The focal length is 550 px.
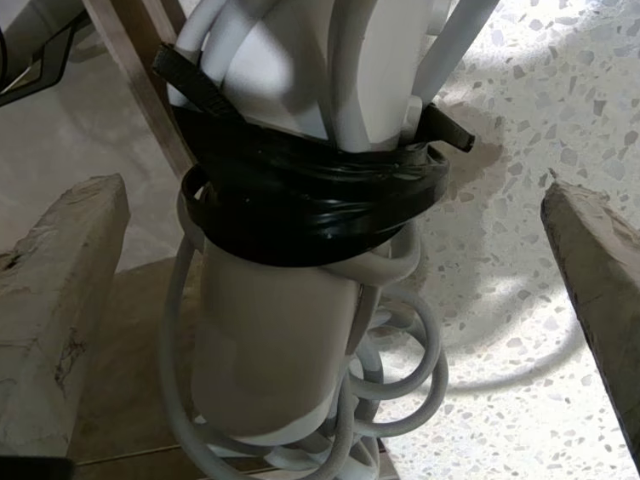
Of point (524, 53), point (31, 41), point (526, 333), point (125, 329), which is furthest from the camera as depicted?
point (125, 329)

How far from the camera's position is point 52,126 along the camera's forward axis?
102.4 cm

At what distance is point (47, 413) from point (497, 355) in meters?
0.143

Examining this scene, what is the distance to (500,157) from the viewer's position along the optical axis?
0.477 ft

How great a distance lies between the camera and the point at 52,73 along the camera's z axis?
781 millimetres

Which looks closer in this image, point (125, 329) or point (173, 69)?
point (173, 69)

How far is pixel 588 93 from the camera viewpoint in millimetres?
138

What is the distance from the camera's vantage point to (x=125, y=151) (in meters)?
1.060

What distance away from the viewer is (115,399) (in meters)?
0.884

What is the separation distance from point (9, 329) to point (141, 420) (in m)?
0.833

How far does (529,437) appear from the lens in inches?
8.04

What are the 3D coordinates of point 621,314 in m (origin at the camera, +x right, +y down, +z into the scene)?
(0.050, 0.012, 0.092)

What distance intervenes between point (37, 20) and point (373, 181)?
80.9cm

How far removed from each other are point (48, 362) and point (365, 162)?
0.058 metres

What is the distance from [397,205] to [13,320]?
0.207 ft

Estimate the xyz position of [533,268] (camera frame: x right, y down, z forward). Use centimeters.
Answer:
(6.2, 0.8, 16.1)

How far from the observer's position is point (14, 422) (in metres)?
0.068

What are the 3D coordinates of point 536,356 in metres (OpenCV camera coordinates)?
(0.071, 0.038, 0.182)

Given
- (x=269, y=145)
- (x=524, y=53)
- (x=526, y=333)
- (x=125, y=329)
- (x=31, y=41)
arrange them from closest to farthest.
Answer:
(x=269, y=145) < (x=524, y=53) < (x=526, y=333) < (x=31, y=41) < (x=125, y=329)

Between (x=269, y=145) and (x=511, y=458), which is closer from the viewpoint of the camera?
(x=269, y=145)

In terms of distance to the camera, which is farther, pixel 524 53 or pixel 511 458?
pixel 511 458

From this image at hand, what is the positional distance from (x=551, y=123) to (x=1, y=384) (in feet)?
0.436

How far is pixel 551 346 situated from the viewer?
0.589ft
